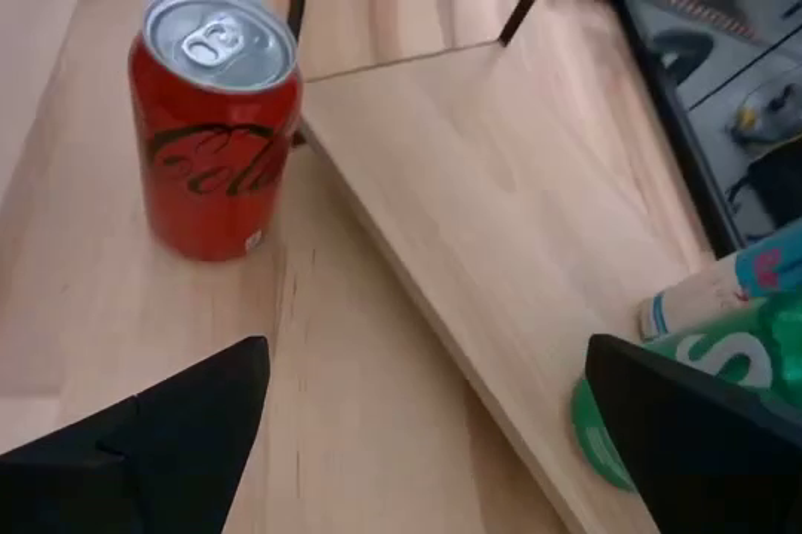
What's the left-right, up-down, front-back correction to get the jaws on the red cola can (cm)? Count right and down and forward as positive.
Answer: [-7.4, -4.3, 8.8]
